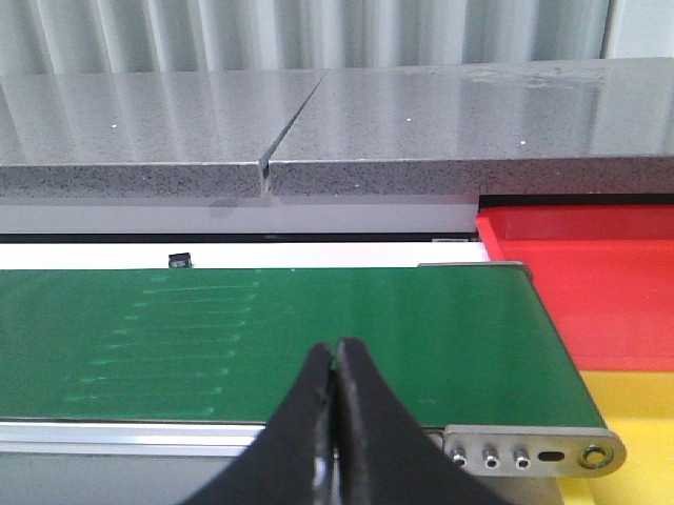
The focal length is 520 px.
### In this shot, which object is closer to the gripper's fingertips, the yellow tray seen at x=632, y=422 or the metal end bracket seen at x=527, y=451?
the metal end bracket

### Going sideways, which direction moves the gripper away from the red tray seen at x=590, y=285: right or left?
left

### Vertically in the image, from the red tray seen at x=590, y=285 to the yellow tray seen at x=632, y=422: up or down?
down

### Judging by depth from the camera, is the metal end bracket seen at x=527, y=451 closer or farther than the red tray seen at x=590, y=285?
closer

